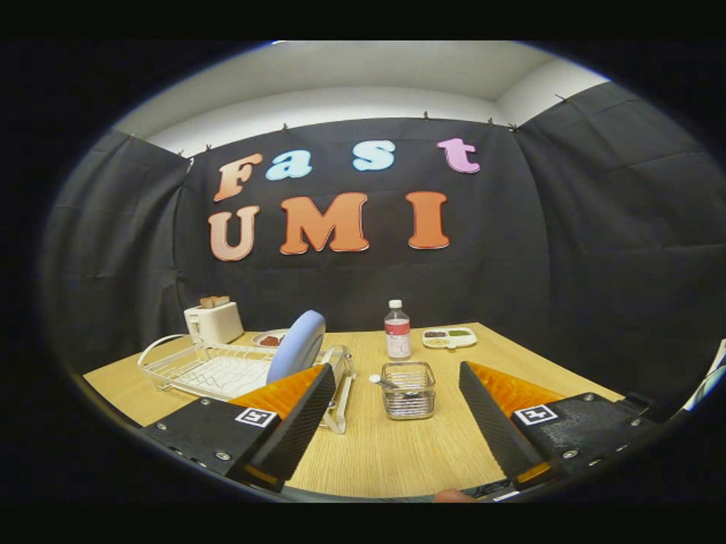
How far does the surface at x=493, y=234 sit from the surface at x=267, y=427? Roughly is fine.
100 centimeters
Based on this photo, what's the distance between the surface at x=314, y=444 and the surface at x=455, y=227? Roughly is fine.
89 centimeters
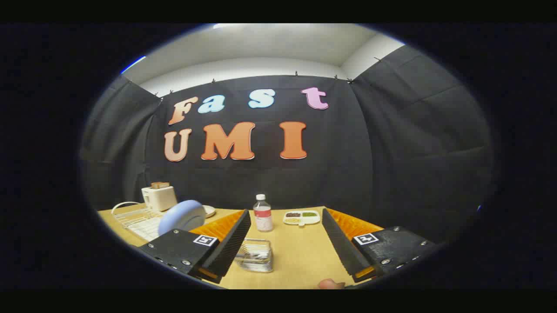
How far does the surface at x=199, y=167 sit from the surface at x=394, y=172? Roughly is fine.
120 centimeters
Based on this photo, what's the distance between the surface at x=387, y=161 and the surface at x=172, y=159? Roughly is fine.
143 centimeters
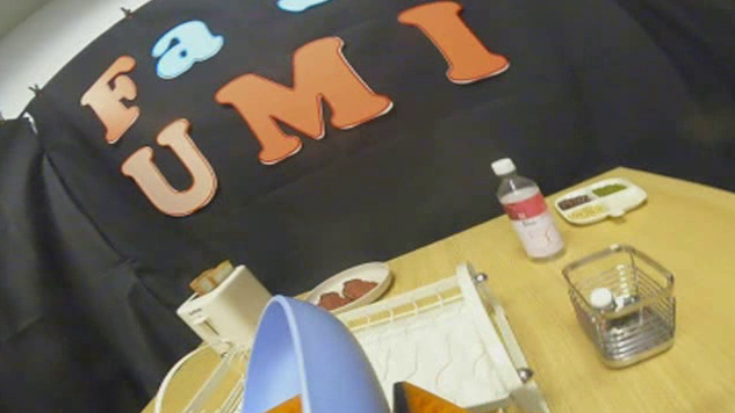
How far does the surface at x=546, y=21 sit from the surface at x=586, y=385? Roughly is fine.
85 centimeters
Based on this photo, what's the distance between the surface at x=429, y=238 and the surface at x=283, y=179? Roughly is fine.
39 centimeters
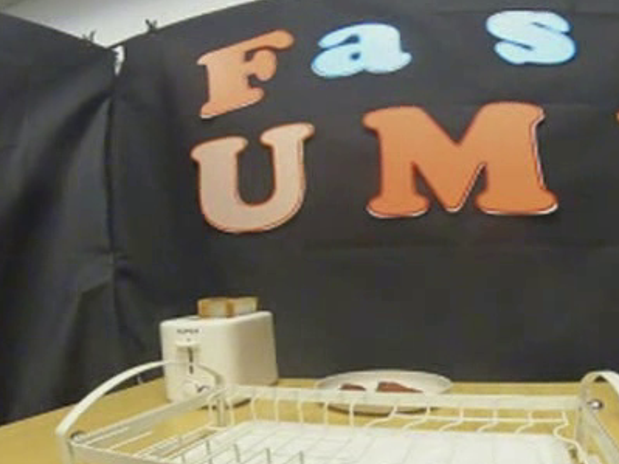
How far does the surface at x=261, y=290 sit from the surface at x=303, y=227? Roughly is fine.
17 centimeters
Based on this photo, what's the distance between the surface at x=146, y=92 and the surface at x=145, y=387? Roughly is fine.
84 centimeters
